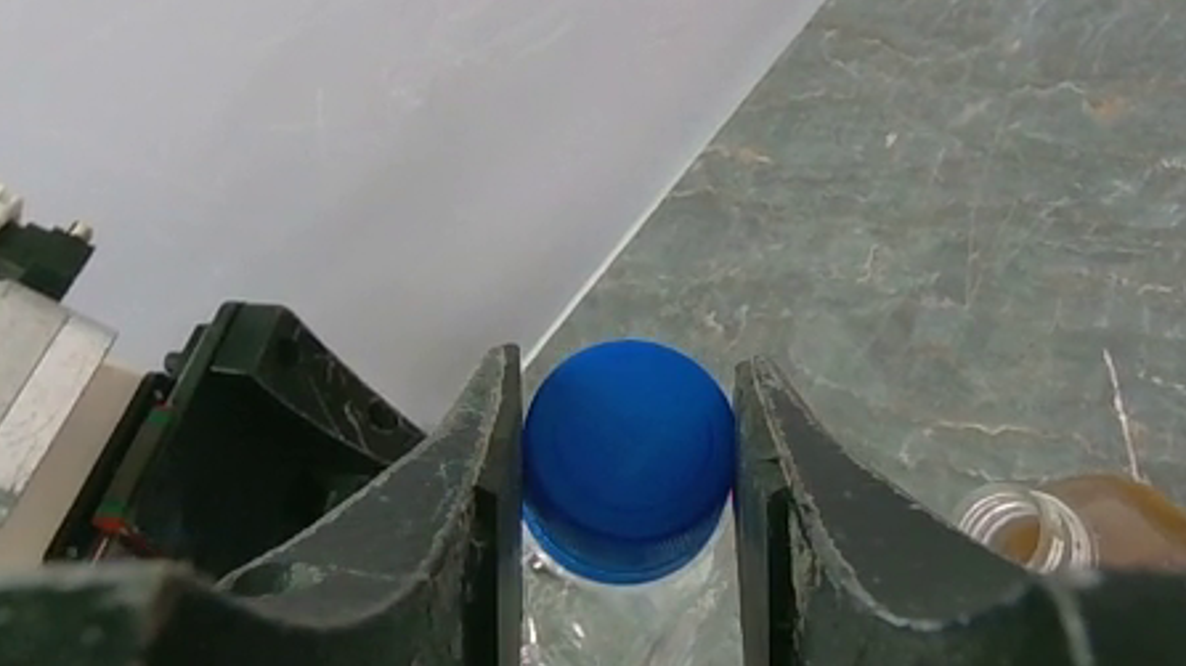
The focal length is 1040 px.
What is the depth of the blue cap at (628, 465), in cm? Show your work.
Physical size ≈ 3.1 cm
Edges: (628, 340), (628, 582)
Apparent size = 582 − 340 = 242 px
Depth = focal length × physical size / apparent size = 1040 × 3.1 / 242 = 13.3 cm
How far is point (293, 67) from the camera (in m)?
0.665
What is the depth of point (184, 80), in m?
0.640
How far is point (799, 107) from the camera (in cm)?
67.6
